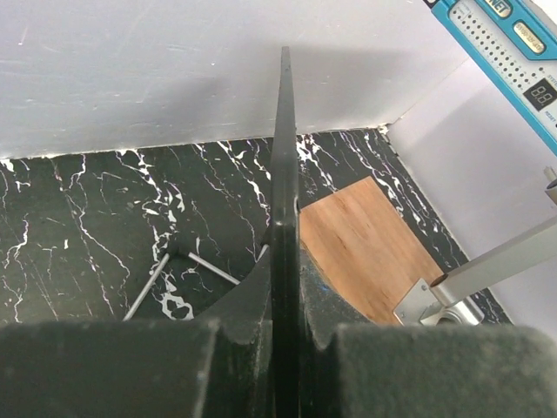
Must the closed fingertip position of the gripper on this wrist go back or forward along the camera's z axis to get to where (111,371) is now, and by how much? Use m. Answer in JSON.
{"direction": "back", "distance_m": 0.118}

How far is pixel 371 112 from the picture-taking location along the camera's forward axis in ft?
2.302

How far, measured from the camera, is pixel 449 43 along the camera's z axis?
60.1 cm

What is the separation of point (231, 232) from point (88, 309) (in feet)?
0.538

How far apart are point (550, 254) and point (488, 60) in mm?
220

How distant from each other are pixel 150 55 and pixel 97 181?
132mm

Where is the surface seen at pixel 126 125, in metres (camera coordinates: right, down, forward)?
(-0.147, -0.080, 0.369)

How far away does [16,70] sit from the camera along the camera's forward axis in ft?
0.860

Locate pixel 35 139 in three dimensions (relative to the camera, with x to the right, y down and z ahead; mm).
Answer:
(-207, -59, 325)

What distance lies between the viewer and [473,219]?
0.708 m

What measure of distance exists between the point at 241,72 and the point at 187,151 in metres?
0.115

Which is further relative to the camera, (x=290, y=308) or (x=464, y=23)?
(x=464, y=23)

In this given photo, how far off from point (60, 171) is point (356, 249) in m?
0.351

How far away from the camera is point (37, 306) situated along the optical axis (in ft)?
0.926

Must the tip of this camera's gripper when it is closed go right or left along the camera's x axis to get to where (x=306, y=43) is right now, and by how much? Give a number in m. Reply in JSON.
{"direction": "right", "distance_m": 0.028}

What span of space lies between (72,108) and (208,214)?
163 millimetres

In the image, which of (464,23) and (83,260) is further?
(83,260)

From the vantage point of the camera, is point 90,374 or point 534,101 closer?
point 90,374

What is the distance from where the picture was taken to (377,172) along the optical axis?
665 mm

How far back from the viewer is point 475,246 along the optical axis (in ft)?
2.319

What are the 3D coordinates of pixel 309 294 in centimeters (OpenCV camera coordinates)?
(0.8, 2.1, 9.3)

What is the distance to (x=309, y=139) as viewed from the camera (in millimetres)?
602

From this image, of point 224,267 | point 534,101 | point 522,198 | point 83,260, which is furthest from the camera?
point 522,198

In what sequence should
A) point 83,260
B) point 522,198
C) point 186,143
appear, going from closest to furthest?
point 83,260 < point 186,143 < point 522,198

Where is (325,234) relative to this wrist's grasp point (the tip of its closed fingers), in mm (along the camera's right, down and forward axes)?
(58, 14, 335)

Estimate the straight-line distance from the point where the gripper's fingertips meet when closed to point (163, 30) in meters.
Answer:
0.234

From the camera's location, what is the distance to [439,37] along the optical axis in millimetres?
570
